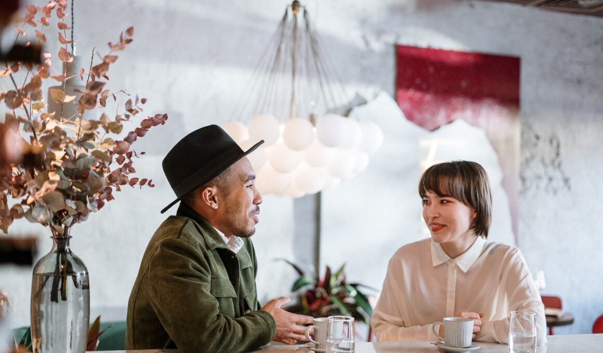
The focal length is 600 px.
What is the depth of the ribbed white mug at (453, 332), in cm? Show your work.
Endpoints: (437, 336), (472, 336)
Real span ≈ 9.6 cm
Apparent span = 472 - 437 = 35 px
Depth = focal length · real span / apparent span = 600 · 9.6 / 35 = 164.6 cm
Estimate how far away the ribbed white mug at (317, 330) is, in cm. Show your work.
Endpoints: (317, 317), (317, 347)
Real span ≈ 7.7 cm
Apparent span = 347 - 317 = 30 px
Depth = focal length · real span / apparent span = 600 · 7.7 / 30 = 154.0 cm
